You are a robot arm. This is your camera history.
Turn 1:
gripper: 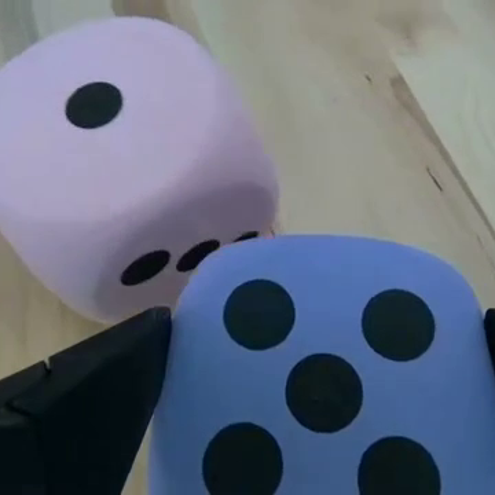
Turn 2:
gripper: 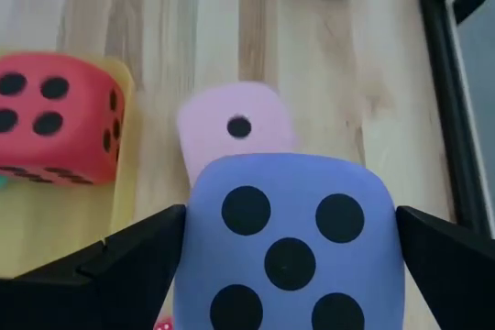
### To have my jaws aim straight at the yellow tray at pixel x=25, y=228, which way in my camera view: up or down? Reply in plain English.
Needs to go down.

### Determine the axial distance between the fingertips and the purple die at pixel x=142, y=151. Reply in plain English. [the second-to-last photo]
Around 3.0 centimetres forward.

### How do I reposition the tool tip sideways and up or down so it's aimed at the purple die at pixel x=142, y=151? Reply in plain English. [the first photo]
The offset is 5.1 centimetres to the left and 3.7 centimetres up.

